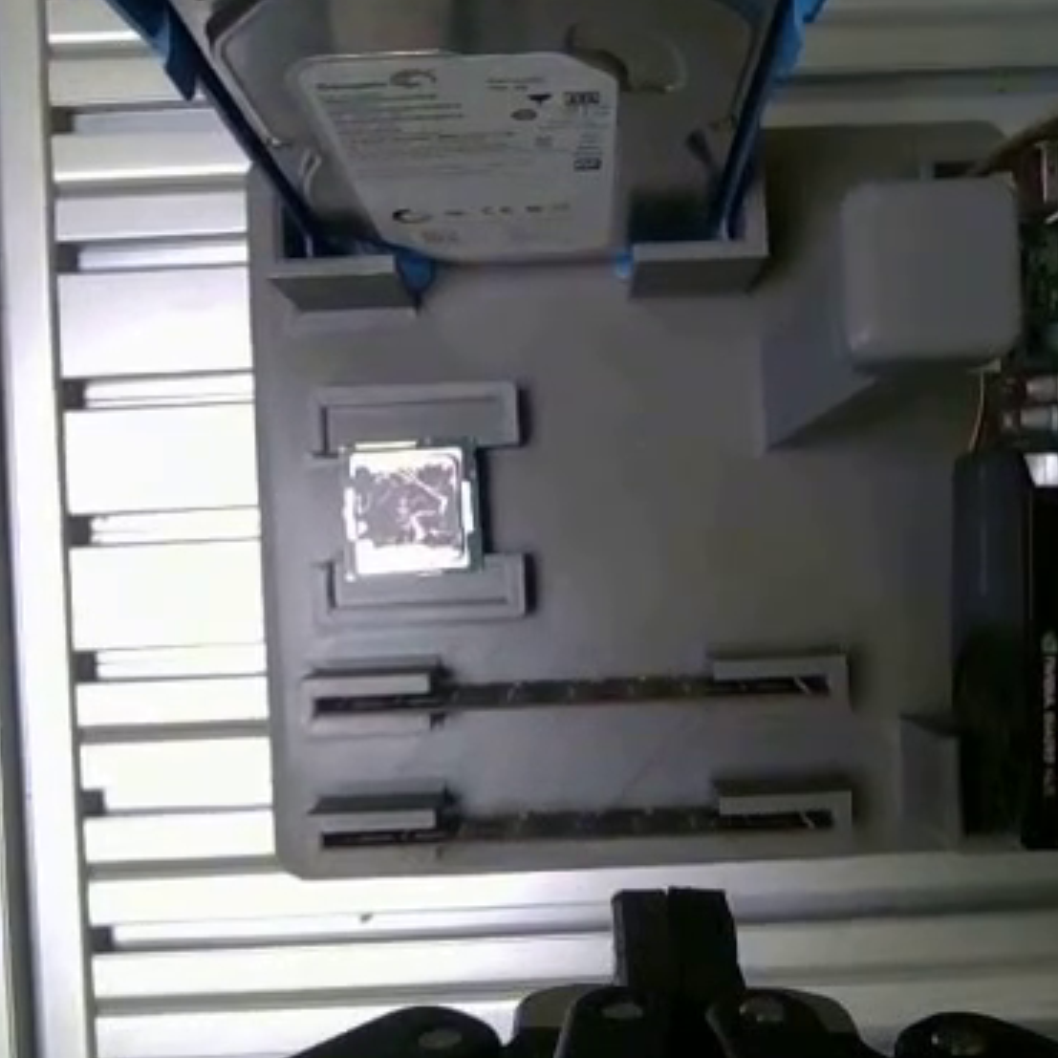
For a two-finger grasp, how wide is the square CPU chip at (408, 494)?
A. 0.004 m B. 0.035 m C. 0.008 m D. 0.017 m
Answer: B
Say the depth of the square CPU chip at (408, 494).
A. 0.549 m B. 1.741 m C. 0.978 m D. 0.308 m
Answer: D
